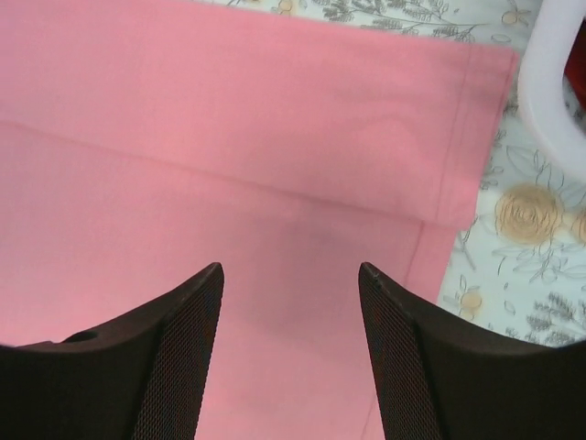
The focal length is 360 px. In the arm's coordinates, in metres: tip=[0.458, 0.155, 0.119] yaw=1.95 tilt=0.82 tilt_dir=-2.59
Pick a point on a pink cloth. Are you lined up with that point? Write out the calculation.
Pink cloth: pixel (179, 137)
Spot straight below the gripper: (317, 241)
Offset right in the image ≈ -0.101 m
Offset up in the image ≈ 0.075 m
Image right, in the arm's axes = (cos(yaw), sin(yaw)) = (cos(1.95), sin(1.95)) = (-0.370, 0.929)
Image up, in the arm's axes = (-sin(yaw), cos(yaw)) = (-0.929, -0.370)
Move = offset right × image right + offset up × image up = -0.101 × (-0.370, 0.929) + 0.075 × (-0.929, -0.370) = (-0.032, -0.122) m
Target = tip + move = (0.458, 0.155) + (-0.032, -0.122) = (0.426, 0.033) m
Distance to move = √((-0.032)² + (-0.122)²) = 0.126 m
Lined up (within 0.02 m)? 0.126 ≥ 0.02, so no
